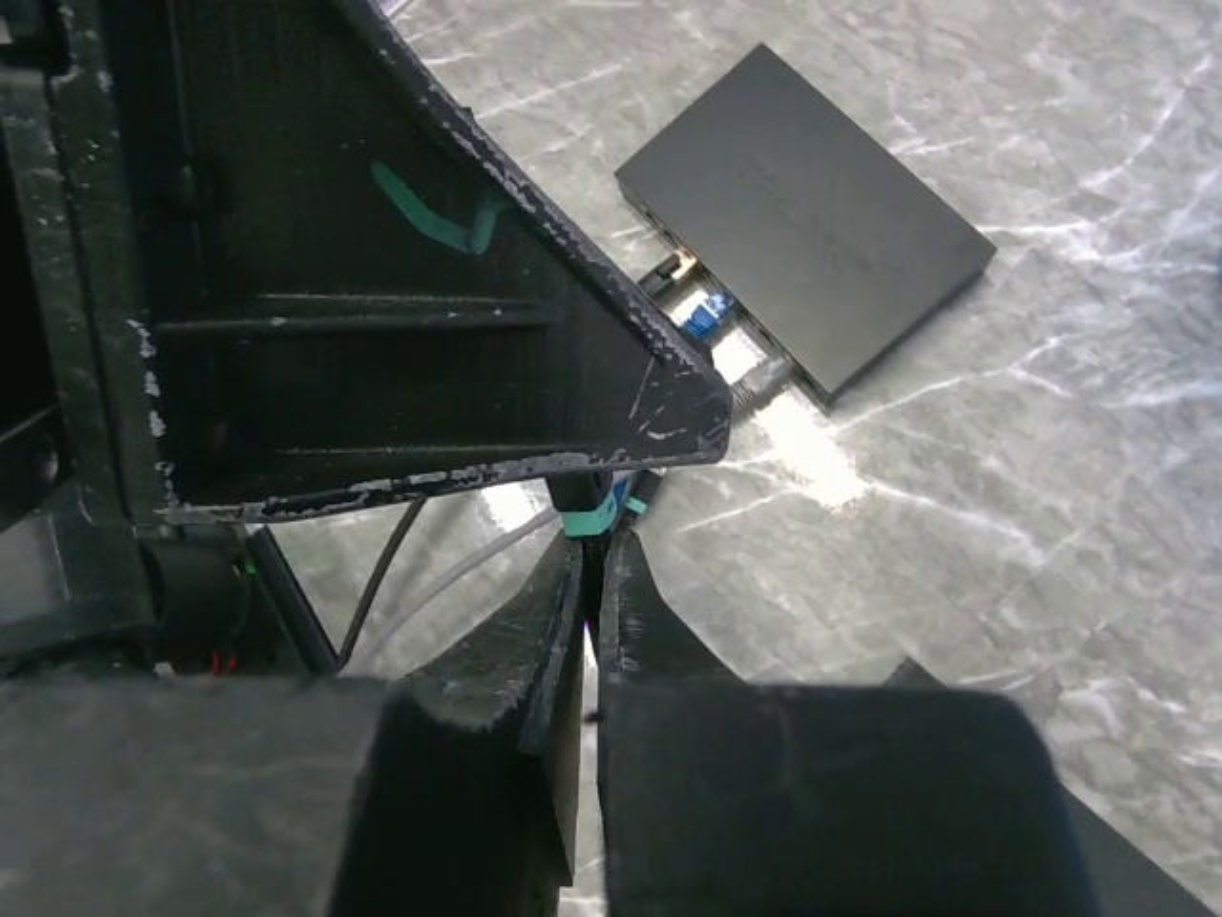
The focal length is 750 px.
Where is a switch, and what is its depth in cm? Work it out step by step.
Position in the image: (812, 218)
Opposite edges: (728, 289), (879, 146)
Apparent size = sqrt((879 - 728)**2 + (289 - 146)**2) = 208 px
Real size ~ 9.8 cm
Distance from the camera = focal length * real size / apparent size = 750 * 9.8 / 208 = 35.3 cm
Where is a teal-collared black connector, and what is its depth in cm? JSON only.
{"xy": [590, 520], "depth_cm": 13.0}
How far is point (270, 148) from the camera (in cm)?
8.9
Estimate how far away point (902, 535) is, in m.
0.345
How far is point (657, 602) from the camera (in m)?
0.104
